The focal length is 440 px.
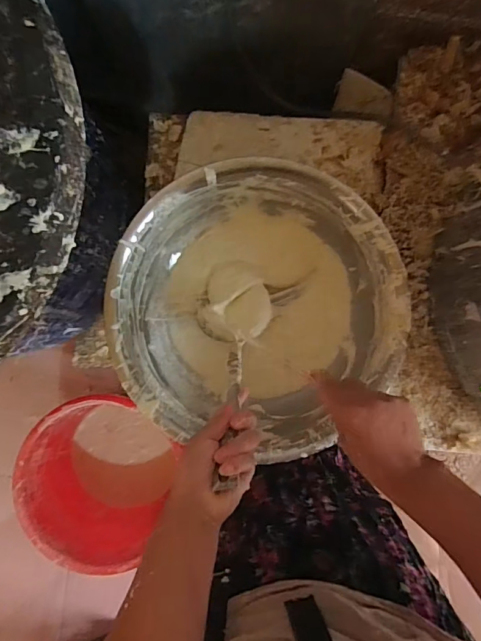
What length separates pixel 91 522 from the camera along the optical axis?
1154mm

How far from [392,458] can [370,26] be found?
0.64 meters

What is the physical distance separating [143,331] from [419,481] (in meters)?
0.41

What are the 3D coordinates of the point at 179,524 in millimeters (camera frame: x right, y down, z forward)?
(-57, 189, 413)

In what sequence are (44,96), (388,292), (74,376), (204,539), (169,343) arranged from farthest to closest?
(74,376) > (169,343) > (388,292) > (44,96) > (204,539)

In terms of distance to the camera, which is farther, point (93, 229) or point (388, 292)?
point (93, 229)

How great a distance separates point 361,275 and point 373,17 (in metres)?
0.39

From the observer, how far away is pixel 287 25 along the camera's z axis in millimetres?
710

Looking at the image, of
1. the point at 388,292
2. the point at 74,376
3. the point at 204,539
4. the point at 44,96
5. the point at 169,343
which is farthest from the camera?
the point at 74,376

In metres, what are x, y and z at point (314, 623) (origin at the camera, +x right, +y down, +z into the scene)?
(0.072, 0.296, 0.433)

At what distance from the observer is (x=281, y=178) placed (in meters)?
0.60

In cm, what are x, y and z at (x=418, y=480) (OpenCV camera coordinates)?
(16.8, 15.1, 41.9)

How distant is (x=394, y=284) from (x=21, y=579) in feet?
4.27

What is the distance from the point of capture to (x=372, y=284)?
642mm

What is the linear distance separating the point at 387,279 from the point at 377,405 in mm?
223

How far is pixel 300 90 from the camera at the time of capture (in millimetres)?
853

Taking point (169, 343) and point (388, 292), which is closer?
point (388, 292)

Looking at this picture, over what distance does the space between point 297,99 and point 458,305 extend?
0.53m

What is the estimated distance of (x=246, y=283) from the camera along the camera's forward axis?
26.33 inches

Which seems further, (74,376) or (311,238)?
(74,376)

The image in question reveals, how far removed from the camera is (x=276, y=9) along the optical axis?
682 millimetres

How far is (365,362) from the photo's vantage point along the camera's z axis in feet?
2.09

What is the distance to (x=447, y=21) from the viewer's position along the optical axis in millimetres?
661
